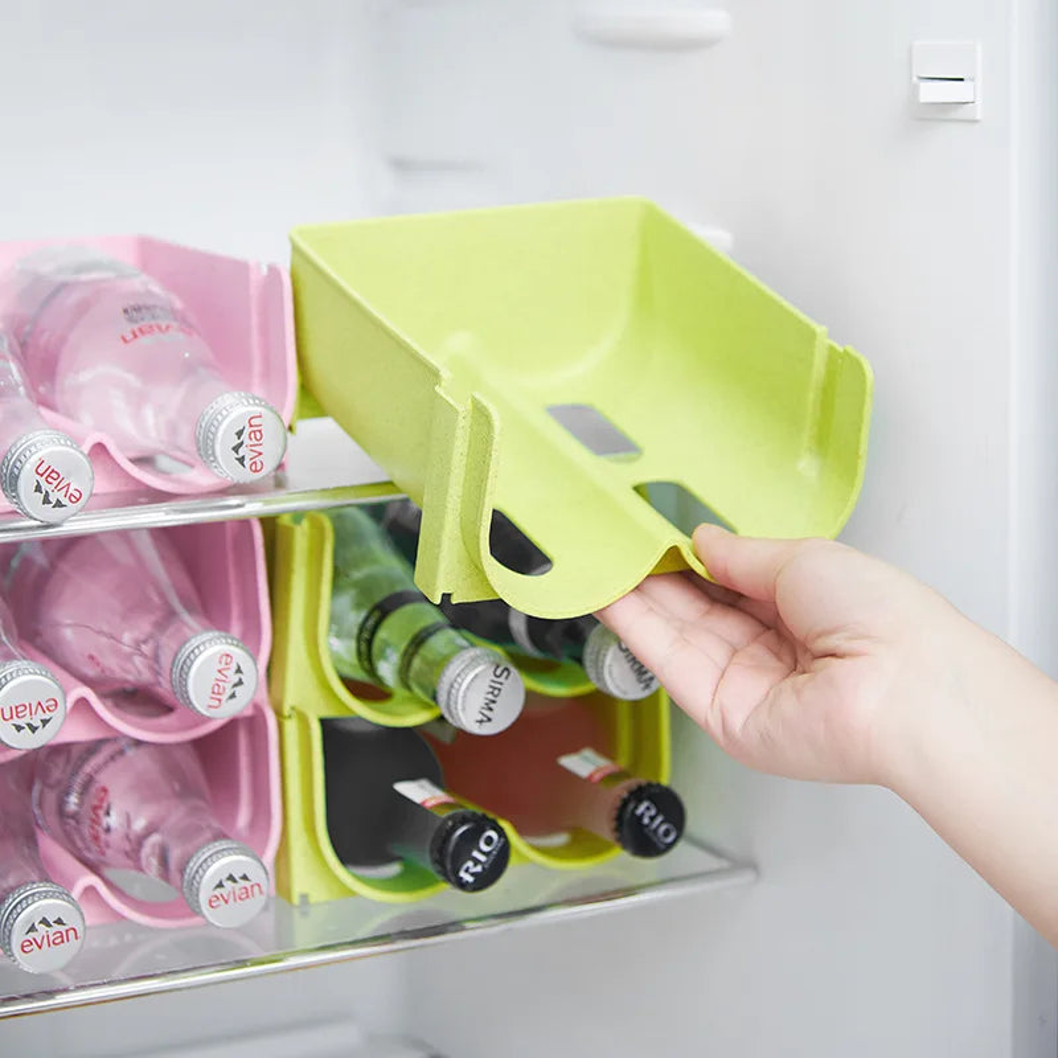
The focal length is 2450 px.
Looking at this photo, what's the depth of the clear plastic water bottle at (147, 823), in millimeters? Roughly 780mm
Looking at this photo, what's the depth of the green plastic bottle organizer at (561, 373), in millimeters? Roughly 829mm
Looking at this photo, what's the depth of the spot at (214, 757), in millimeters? Roughly 817mm
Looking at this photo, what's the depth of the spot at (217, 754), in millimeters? Roughly 815mm
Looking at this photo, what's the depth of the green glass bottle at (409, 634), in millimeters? Roughly 799mm
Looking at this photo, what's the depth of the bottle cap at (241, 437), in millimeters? Roughly 717mm
